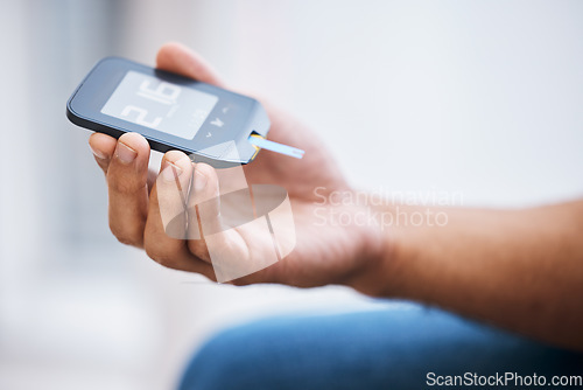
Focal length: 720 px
Please, the length of the digital display at (x=160, y=105)? Reply in plain English. Around 1.6 inches long.
What depth would a depth sensor at the camera report for the white test strip at (x=276, y=147)? Reply in plain English. The camera is 11.6 inches from the white test strip at (x=276, y=147).
